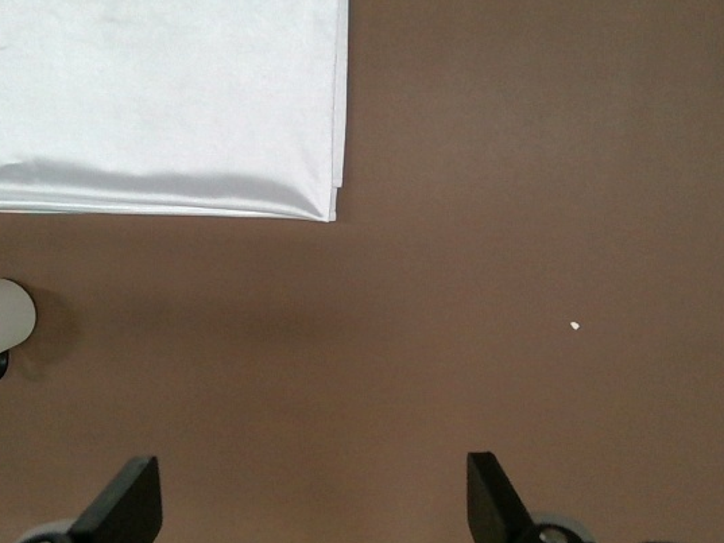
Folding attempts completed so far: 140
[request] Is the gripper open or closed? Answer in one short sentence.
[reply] The gripper is open, with its two jaws wide apart.
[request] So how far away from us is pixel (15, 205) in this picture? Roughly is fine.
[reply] approx. 0.60 metres
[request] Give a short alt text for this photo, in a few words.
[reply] Folded white cloth on a brown surface
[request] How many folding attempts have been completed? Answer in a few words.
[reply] 140 attempts
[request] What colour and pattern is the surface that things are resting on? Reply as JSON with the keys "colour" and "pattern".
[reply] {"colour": "brown", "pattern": "plain"}
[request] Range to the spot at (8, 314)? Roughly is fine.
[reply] approx. 0.58 metres
